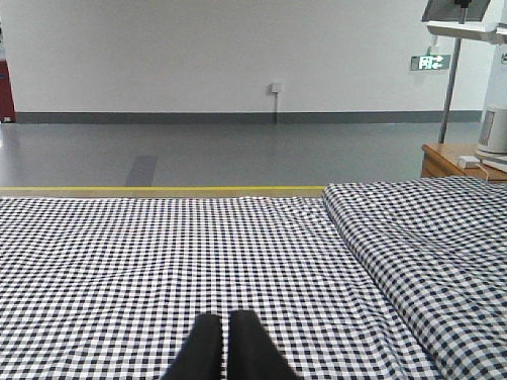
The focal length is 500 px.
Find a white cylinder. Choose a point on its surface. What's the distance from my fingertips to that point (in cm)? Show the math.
Where the fingertips would meet: at (225, 346), depth ≈ 12.0 cm
White cylinder: at (500, 121), depth ≈ 186.3 cm
Forward = object depth − fingertip depth = 186.3 − 12.0 = 174.3 cm
Right of the fingertips ≈ 101.9 cm
Down from the fingertips ≈ -40.2 cm
Straight-line distance = √(forward² + right² + down²) = √(174.3² + 101.9² + (-40.2)²) = 205.9 cm
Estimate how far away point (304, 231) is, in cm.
129.6
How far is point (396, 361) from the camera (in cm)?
80.5
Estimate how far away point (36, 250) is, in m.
1.197
